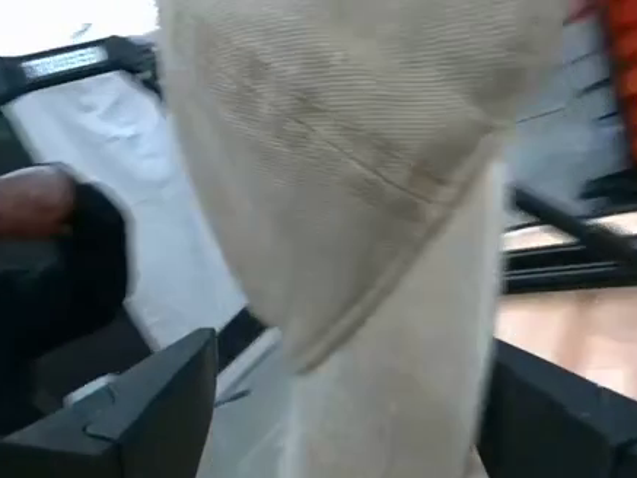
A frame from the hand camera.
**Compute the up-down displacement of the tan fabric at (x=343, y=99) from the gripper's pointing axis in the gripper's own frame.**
Up: 0.054m

